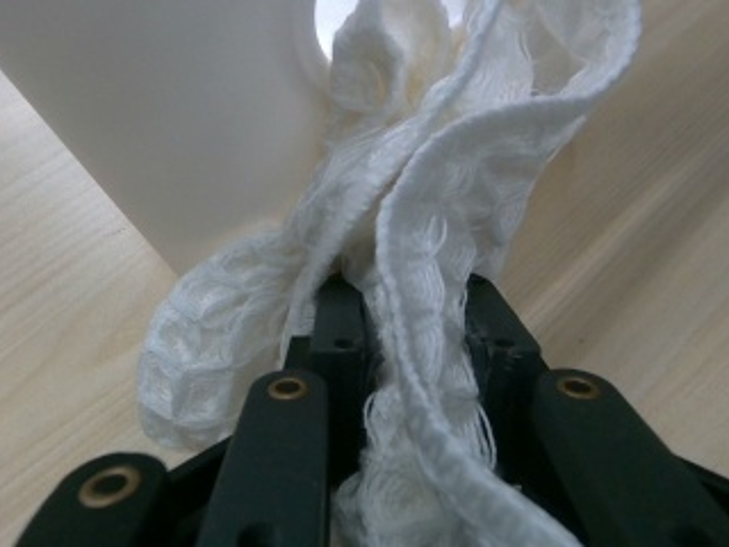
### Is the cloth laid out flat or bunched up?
It is bunched up and twisted.

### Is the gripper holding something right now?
Yes, its jaws are closed around some fabric.

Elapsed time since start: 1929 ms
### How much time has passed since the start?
1929 ms

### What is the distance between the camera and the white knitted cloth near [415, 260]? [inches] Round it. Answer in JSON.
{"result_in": 4}

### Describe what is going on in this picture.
A black gripper with brass-coloured rings at its joints is pinching a white, textured cloth. Below is a pale surface with wood grain, and a plain white or grey flat-sided object sits behind the cloth on the left.

